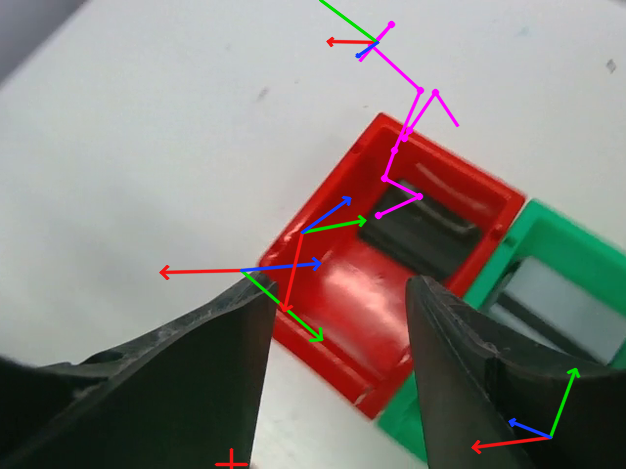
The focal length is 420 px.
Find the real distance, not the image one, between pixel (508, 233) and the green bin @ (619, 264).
about 6.7 cm

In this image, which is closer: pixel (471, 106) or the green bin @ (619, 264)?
the green bin @ (619, 264)

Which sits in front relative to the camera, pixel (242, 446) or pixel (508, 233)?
pixel (242, 446)

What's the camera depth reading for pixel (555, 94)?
about 36.2 cm

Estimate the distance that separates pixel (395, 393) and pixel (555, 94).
about 30.0 cm

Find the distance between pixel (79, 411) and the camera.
about 5.0 cm

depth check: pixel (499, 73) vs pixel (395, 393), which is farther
pixel (499, 73)

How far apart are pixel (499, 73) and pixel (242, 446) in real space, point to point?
about 39.0 cm

